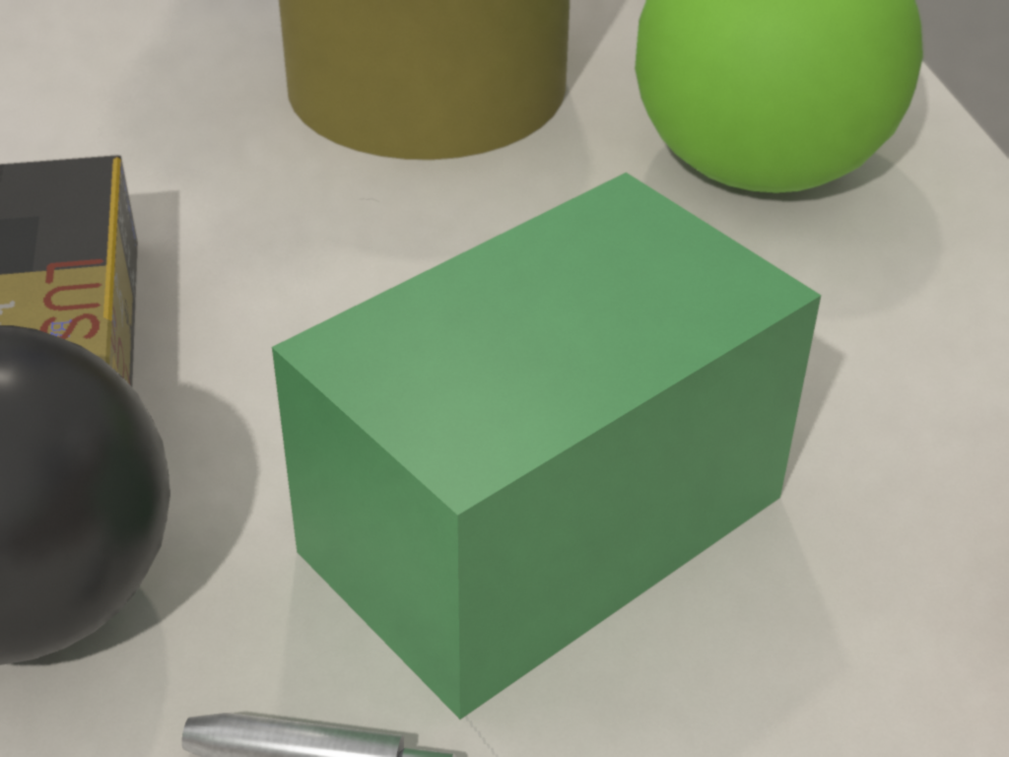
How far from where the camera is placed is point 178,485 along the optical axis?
33.8 cm

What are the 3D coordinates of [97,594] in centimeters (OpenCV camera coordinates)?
(-7.6, 4.1, 27.4)

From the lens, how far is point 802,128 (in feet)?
1.27

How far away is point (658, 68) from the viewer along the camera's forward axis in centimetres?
39.9

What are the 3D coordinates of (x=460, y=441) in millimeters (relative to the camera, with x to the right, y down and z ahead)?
(-8, 11, 265)

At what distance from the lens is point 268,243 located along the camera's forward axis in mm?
407

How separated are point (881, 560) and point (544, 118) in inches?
7.50

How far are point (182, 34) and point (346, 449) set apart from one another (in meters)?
0.27

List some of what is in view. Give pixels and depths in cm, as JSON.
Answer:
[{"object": "block", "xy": [540, 430], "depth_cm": 26.7}]

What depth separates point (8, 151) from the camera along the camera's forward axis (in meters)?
0.44

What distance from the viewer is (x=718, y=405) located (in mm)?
293

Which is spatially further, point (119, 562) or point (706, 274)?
point (706, 274)

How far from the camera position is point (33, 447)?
0.861ft

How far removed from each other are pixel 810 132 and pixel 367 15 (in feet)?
0.42

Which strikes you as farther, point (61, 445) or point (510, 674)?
point (510, 674)

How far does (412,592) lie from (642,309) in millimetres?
72

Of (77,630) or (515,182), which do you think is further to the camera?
(515,182)

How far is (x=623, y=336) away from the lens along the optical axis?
28.7 centimetres
